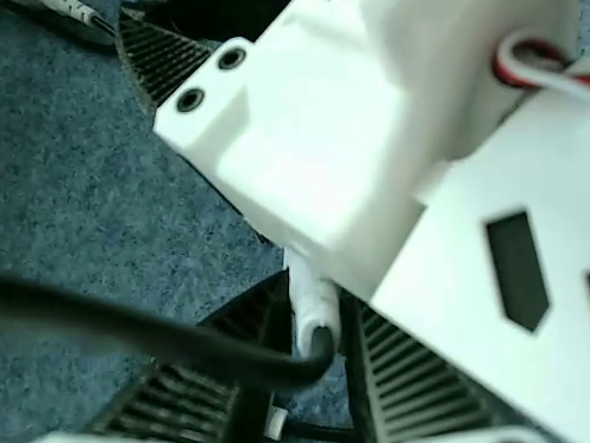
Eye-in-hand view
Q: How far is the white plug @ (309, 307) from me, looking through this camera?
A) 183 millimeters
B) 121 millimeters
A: B)
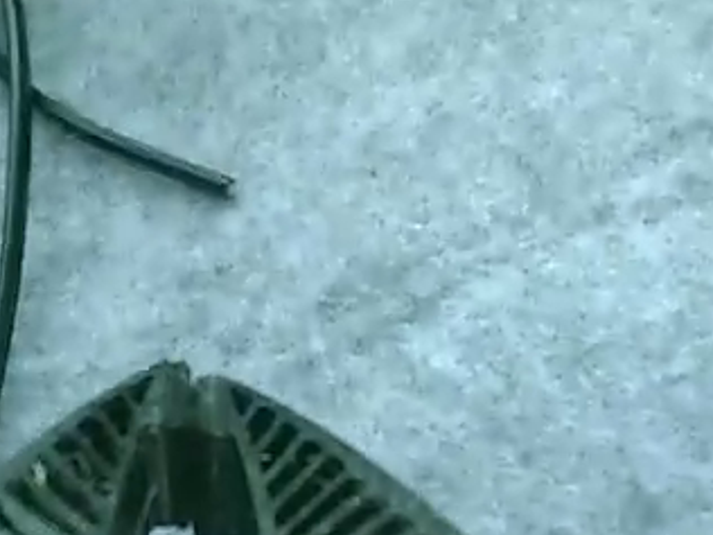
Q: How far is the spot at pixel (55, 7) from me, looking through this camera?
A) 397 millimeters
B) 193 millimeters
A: B)
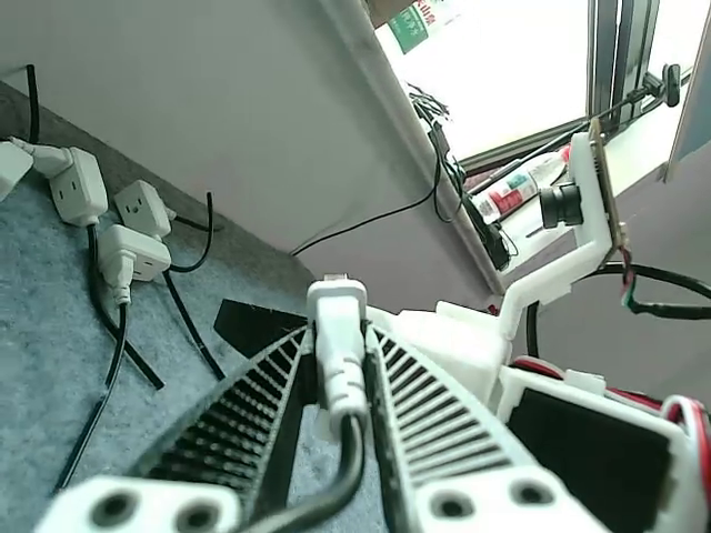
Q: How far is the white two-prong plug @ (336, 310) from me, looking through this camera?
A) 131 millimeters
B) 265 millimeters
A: A)
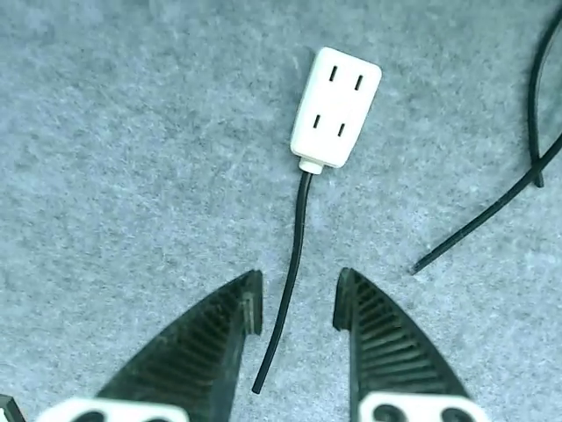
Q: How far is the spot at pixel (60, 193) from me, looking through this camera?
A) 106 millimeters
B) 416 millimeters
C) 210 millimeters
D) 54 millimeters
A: C)
